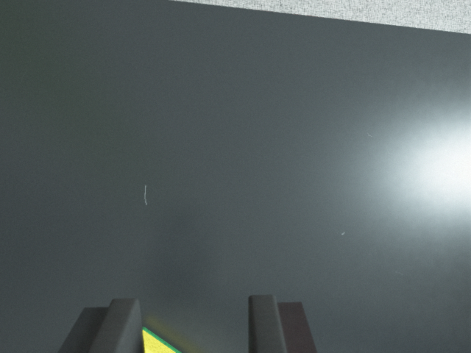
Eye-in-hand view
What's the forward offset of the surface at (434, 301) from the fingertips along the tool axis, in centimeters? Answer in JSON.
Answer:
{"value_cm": 14.3}
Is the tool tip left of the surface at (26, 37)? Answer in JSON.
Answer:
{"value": false}
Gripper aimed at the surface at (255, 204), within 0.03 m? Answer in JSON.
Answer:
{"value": false}
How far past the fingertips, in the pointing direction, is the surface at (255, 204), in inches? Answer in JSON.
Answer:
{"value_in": 6.3}
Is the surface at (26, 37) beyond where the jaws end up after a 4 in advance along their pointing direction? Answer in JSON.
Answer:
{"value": true}
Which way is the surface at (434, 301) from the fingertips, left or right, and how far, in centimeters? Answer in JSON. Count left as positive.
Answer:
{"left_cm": -17.2}
